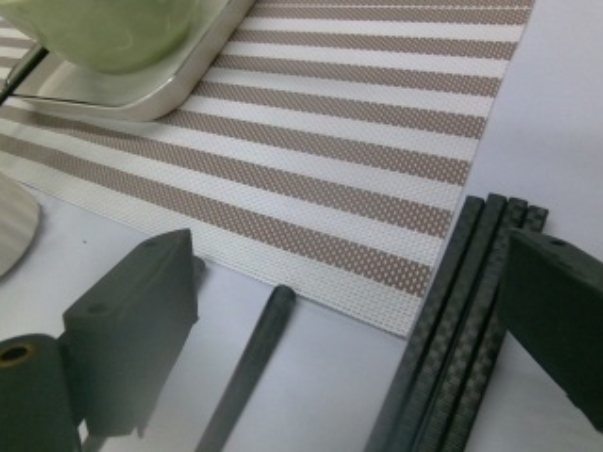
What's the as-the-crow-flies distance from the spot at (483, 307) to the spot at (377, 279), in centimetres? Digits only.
3.4
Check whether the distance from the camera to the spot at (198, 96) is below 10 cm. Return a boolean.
False
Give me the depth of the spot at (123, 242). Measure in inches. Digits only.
7.3
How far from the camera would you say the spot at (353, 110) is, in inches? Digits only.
7.3
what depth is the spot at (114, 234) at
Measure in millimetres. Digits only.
191
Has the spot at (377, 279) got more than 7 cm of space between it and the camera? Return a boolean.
True
